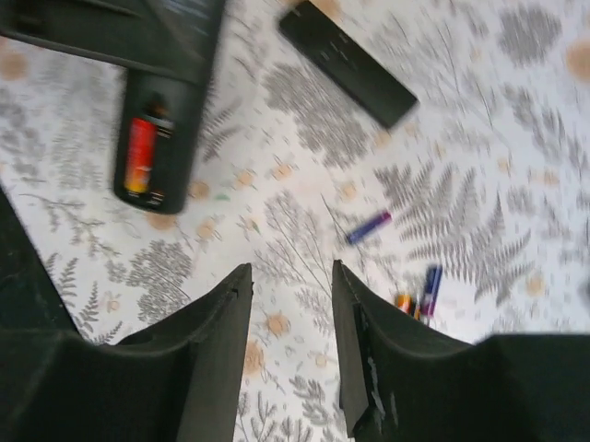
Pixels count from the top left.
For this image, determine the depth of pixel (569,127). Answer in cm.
32.3 cm
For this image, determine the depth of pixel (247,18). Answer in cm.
34.7 cm
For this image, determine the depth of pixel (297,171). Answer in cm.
32.6 cm
